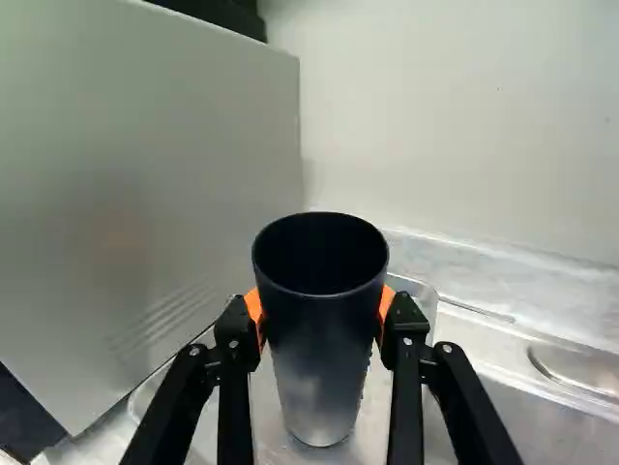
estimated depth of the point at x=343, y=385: 14.1 cm
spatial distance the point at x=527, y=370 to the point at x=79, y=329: 43.3 cm
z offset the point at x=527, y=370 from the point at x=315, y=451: 7.0 cm
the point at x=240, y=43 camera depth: 22.2 cm
